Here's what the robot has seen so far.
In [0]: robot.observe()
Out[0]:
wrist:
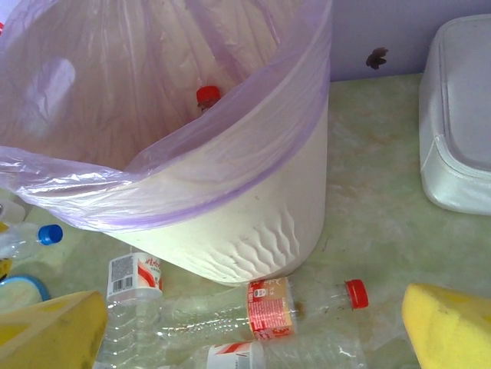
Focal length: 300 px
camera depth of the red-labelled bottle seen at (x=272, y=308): 0.31 m
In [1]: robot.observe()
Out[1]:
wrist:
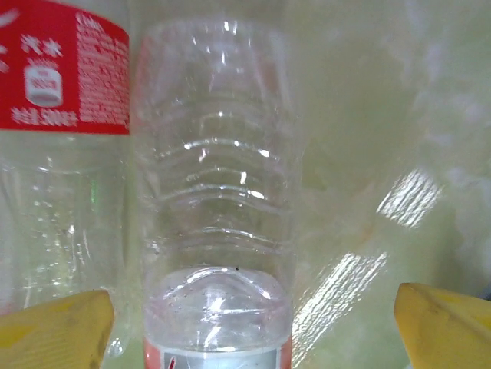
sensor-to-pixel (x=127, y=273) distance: 0.17 m
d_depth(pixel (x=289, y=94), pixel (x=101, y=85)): 0.03 m
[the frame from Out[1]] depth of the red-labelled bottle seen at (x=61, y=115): 0.11 m
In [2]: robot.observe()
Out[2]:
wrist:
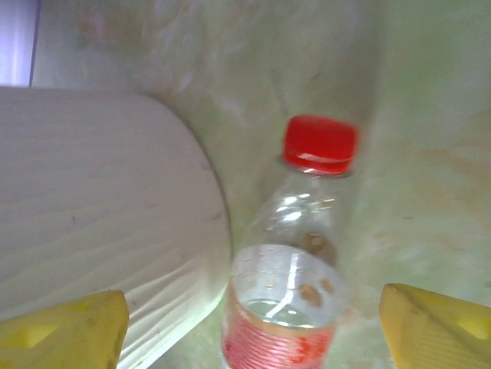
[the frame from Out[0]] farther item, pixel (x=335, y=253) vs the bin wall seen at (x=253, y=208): pixel (x=335, y=253)
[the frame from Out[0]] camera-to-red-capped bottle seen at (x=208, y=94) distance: 0.38 m
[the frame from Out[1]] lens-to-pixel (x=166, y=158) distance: 0.16 m
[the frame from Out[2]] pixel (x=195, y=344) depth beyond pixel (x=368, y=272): 0.13 m
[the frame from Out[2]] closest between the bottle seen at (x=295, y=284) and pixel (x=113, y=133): the bottle seen at (x=295, y=284)
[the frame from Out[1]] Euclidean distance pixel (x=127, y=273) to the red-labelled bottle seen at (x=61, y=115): 0.10 m
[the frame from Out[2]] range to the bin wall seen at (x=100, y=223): 0.14 m
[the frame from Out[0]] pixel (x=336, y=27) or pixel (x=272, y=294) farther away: pixel (x=336, y=27)
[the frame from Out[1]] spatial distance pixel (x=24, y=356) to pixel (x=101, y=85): 0.09 m
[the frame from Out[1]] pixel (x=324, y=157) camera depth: 0.15 m
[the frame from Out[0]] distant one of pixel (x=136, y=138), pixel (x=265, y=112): pixel (x=136, y=138)
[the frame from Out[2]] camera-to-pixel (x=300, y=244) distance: 0.15 m
